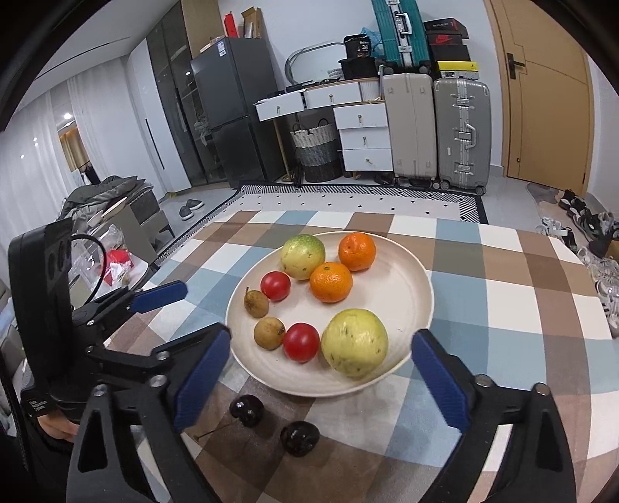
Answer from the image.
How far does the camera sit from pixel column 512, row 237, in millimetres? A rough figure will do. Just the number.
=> 284
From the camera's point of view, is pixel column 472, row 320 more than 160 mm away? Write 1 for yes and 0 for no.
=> 1
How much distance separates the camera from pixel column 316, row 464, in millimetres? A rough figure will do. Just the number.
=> 139
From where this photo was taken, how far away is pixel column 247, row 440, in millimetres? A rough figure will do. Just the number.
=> 164
